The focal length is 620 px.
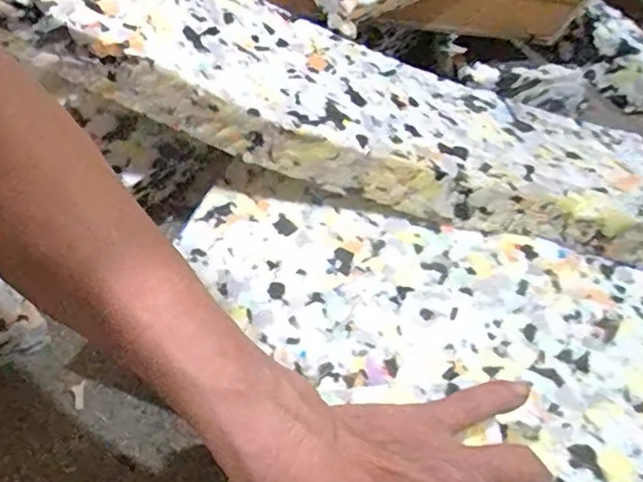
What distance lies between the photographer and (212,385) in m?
0.257

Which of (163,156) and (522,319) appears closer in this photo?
(522,319)

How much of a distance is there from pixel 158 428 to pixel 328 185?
204 millimetres

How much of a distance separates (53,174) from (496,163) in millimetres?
333

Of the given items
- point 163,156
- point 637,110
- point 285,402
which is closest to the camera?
point 285,402

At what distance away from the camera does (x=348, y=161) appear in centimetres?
42.9

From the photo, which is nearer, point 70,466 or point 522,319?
point 70,466

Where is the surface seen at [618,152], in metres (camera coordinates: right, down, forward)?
(0.254, -0.079, 0.577)

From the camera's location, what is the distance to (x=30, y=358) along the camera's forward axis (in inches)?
16.08

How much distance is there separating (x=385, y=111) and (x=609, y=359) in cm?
21.8

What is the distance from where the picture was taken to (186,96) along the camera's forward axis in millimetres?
391

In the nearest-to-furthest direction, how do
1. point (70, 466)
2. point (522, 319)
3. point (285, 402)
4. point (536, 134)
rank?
1. point (285, 402)
2. point (70, 466)
3. point (522, 319)
4. point (536, 134)

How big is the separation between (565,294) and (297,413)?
25.6 cm

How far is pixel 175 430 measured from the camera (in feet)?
1.306

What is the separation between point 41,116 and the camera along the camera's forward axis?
0.261 meters

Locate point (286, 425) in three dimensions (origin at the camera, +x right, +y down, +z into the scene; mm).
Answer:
(-16, 77, 265)

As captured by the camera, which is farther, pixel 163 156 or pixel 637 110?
pixel 637 110

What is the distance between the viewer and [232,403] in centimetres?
25.8

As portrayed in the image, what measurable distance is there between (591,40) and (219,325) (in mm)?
629

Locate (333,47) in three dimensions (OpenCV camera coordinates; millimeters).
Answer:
(9, -159, 503)

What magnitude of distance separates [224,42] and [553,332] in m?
0.294

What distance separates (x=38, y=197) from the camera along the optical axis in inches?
10.09

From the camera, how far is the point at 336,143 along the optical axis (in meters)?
0.422
